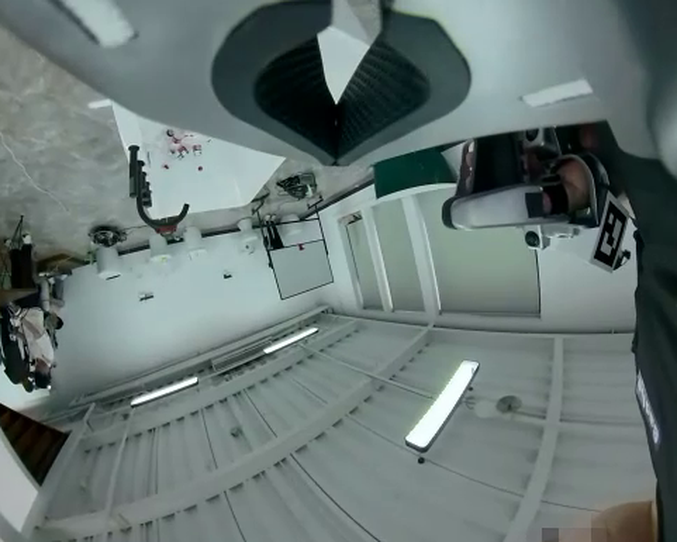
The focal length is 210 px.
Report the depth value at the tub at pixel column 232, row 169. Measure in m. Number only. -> 1.43
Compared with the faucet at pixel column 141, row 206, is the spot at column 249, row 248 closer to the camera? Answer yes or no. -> no
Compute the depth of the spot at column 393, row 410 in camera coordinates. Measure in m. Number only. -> 2.10
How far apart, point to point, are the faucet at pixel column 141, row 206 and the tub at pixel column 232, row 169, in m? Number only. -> 0.96
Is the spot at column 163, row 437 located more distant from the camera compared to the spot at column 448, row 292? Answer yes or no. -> no
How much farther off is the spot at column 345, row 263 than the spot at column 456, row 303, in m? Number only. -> 1.60
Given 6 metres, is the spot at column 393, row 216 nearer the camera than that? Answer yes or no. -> yes
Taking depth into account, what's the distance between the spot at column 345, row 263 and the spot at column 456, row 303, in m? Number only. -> 2.56
